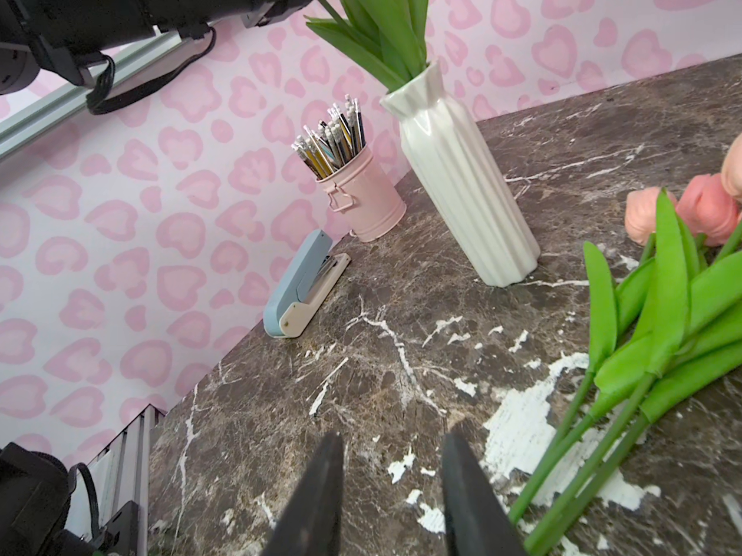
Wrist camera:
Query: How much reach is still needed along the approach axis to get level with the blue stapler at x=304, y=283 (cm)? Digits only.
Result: 37.9
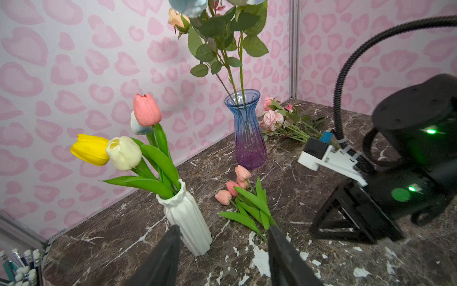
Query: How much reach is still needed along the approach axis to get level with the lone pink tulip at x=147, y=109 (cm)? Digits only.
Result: 15.2
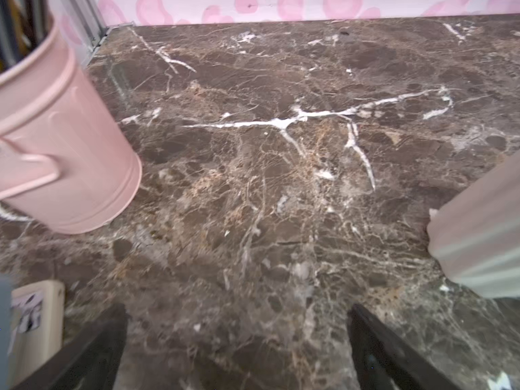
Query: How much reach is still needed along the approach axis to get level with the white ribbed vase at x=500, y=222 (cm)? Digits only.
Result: 2.7
